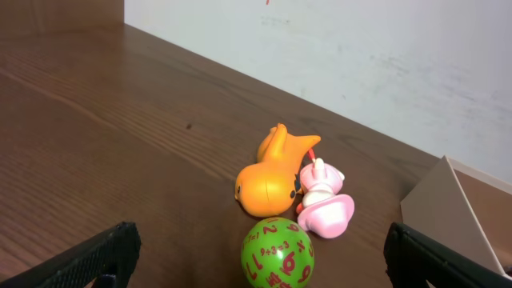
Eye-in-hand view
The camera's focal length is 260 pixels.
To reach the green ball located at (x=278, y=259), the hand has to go right.
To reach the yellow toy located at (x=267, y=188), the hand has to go right.
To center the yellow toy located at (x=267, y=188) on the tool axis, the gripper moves 10 mm right and 89 mm down.
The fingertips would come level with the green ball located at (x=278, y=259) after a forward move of 77 mm.
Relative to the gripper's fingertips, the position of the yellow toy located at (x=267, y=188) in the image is higher.
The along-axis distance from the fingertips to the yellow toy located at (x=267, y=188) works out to 155 mm.
